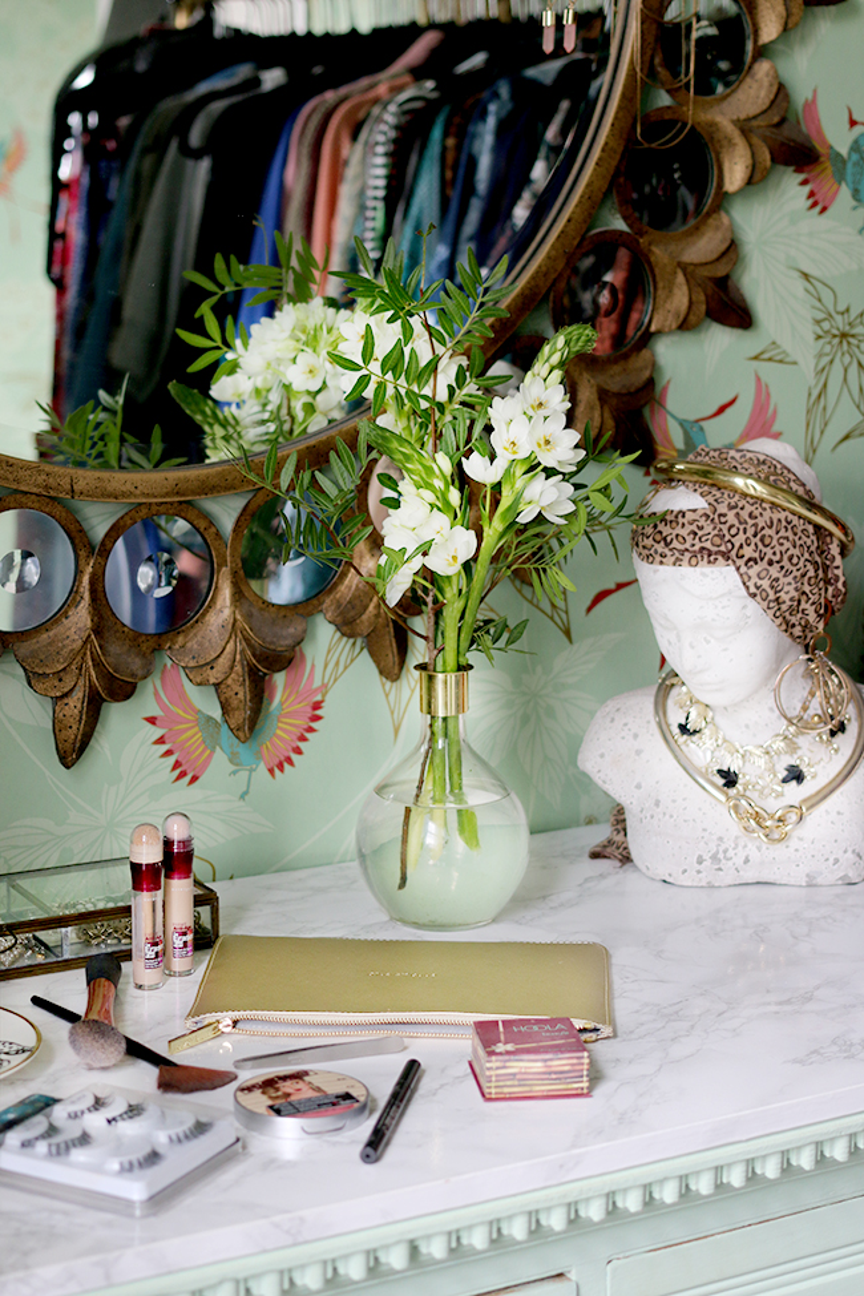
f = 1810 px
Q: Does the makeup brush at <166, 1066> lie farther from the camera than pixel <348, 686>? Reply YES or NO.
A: NO
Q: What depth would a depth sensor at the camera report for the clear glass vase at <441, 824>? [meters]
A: 1.24 meters
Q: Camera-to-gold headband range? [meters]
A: 1.27 meters
